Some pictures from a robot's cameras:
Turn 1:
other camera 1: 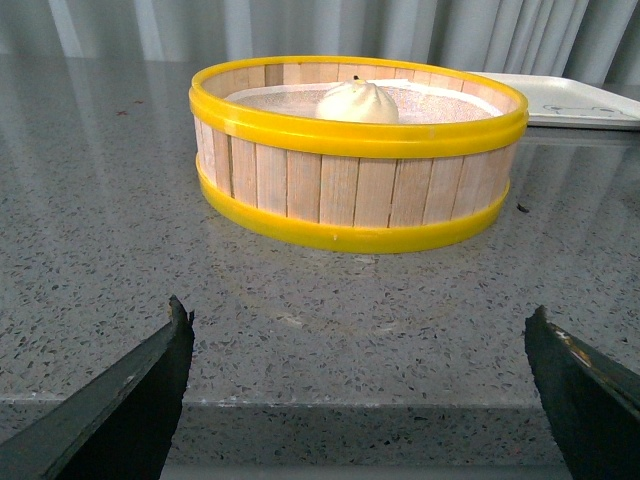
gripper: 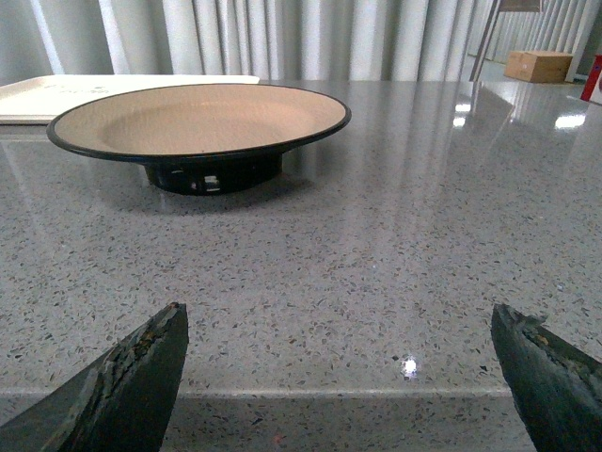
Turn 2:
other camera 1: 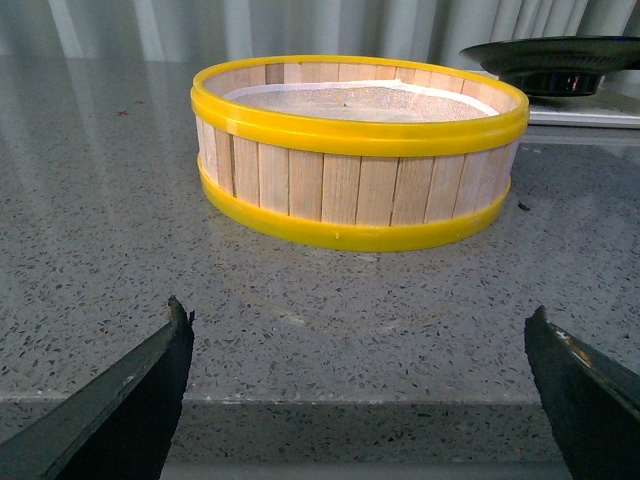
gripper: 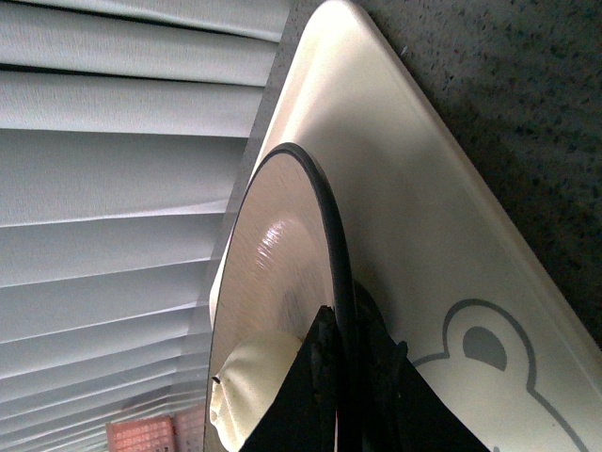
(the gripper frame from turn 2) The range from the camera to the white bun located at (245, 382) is 13.9 cm.
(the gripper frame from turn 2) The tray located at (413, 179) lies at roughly 14.0 cm from the camera.
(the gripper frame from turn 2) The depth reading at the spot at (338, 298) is 8.7 cm.
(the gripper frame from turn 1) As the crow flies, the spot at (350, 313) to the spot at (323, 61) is 64.1 cm.
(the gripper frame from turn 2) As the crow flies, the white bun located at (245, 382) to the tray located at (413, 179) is 9.8 cm.
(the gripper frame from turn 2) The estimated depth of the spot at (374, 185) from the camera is 16.5 cm.
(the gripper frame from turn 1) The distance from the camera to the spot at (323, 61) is 70.1 cm.
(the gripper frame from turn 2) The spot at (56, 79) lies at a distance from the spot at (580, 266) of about 29.5 cm.
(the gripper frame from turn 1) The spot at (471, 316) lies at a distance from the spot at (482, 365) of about 2.7 cm.
